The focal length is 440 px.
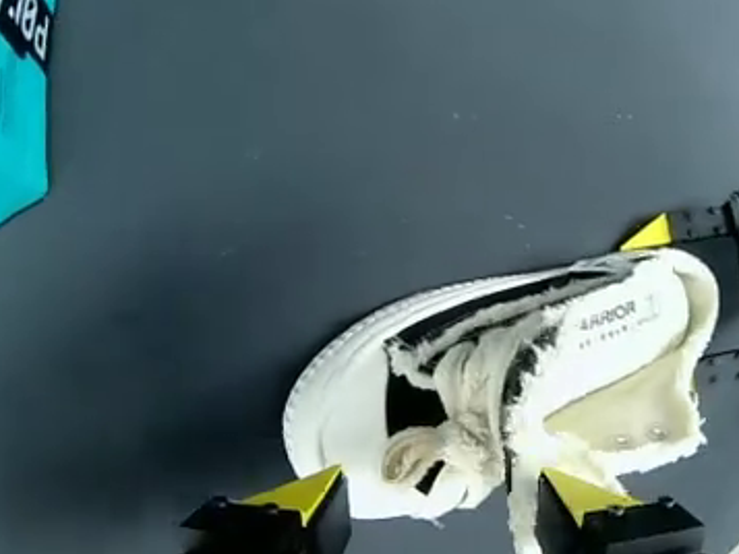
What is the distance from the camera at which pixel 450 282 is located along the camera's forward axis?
236 millimetres

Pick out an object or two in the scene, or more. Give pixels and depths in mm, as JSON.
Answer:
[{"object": "raised tongue", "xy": [607, 329], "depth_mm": 220}]

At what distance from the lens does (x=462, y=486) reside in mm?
166

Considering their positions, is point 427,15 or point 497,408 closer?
point 497,408

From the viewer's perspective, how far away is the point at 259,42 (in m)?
0.236

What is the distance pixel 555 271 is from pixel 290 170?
159 mm

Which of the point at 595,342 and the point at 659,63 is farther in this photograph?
the point at 659,63

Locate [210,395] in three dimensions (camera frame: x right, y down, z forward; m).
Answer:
(-0.085, 0.060, 0.214)

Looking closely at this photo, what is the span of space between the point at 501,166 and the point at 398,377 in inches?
5.63

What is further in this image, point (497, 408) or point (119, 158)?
point (119, 158)

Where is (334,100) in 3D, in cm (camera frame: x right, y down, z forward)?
(-2.3, -10.1, 23.8)

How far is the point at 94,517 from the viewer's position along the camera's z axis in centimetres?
19.5

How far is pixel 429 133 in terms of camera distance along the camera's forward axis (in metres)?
0.243

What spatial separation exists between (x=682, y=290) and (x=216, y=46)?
329 millimetres

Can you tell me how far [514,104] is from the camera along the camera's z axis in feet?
0.830

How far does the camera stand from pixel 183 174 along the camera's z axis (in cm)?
22.3

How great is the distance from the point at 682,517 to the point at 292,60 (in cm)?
27.2

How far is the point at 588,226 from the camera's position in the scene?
252mm
